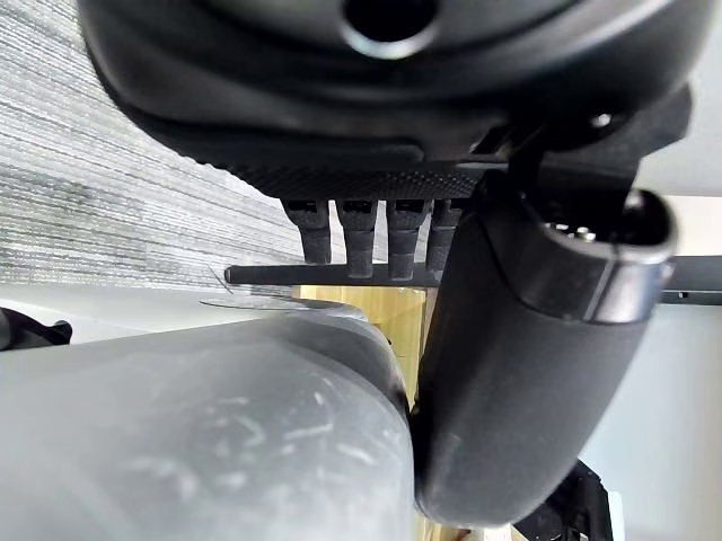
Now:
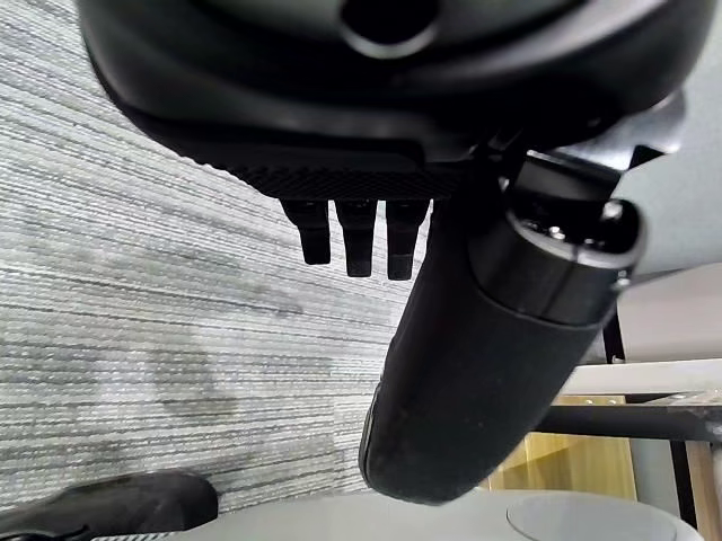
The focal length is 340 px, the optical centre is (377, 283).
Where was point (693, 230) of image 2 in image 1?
hidden
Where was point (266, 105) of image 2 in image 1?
on the gripper
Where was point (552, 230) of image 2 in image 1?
on the gripper
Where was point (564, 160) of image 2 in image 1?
on the gripper
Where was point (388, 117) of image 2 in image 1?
on the gripper
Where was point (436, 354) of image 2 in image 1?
on the gripper
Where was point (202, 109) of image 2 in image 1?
on the gripper
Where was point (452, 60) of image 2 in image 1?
on the gripper
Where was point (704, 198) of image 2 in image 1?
hidden
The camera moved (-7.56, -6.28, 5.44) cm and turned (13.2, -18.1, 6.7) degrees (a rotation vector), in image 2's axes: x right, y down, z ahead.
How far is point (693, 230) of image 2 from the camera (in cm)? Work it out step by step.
In image 1: hidden, so can't triangulate
Depth ≈ 50.8 cm
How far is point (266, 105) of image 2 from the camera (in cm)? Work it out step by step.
In image 1: it moves with the camera, so can't triangulate
Depth ≈ 4.9 cm
